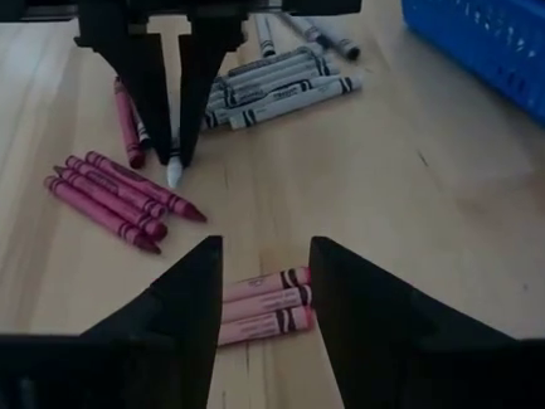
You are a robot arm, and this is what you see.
If the camera image is displayed rotated a half-turn, which side, left or right, would the pink crayon at (293, 277) be on relative to the red-tipped crayon at (92, 189)?
left
Which image direction, right or left, takes a centred tool toward the pinkish-red paper-wrapped crayon at (122, 190)?
left
If the photo is flipped horizontally, on which side of the magenta crayon at (178, 205) would the red-tipped crayon at (92, 189) appear: left or right?
right
Suppose the pinkish-red paper-wrapped crayon at (122, 190) was accidentally set down in the pink crayon at (293, 277)'s spot. To return it, should it go left or right in this view?
left
